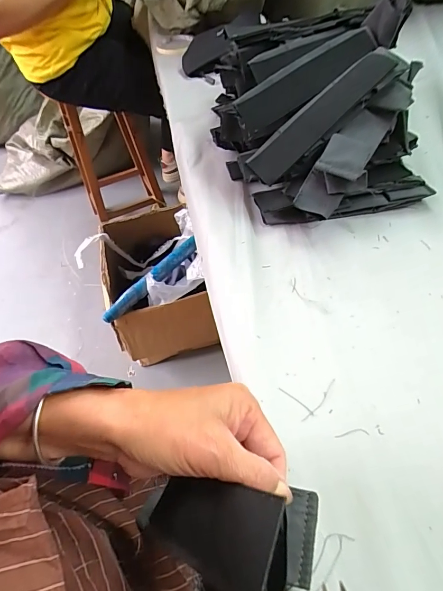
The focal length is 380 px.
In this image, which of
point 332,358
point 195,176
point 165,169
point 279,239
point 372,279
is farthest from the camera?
point 165,169

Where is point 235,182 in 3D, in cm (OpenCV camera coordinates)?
(1.9, -15.1, 50.0)

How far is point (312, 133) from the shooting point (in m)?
0.426

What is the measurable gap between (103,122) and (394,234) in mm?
1513

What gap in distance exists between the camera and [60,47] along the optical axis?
3.241 feet

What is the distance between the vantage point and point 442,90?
2.068 feet

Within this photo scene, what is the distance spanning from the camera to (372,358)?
335 millimetres

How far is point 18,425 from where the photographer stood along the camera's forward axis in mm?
222

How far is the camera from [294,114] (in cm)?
43.9

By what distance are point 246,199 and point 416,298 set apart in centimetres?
23.0

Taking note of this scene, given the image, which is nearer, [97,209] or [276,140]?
[276,140]

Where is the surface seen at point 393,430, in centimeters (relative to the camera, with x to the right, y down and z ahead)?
(13.4, 10.5, 29.5)

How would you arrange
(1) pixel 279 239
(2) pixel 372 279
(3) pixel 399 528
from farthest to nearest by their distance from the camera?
(1) pixel 279 239
(2) pixel 372 279
(3) pixel 399 528

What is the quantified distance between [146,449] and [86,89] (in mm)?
1087

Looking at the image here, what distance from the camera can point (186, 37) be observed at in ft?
2.871

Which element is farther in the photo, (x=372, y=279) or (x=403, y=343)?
(x=372, y=279)

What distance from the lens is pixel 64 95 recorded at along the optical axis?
105.7 centimetres

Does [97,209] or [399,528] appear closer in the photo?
[399,528]

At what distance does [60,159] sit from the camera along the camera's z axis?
1.727 meters

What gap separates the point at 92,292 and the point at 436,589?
135.4 centimetres

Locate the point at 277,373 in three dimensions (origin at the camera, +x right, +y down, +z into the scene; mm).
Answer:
(49, 68, 330)

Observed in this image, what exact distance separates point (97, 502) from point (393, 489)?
0.745 feet

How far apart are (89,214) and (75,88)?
73.0 cm
